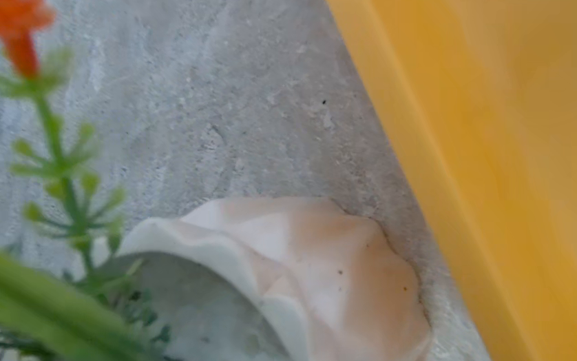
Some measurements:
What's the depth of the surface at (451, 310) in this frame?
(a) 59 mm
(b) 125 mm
b
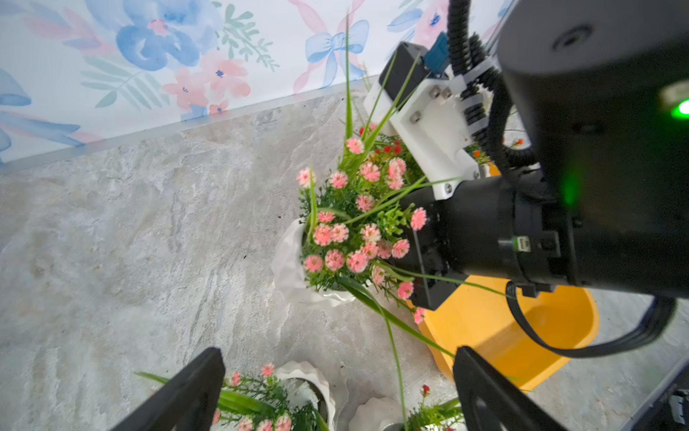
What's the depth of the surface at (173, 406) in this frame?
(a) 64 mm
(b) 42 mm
a
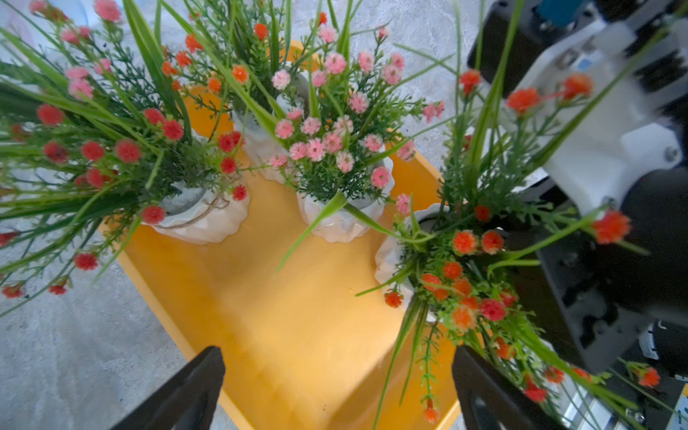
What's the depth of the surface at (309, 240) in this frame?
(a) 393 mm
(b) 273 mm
b
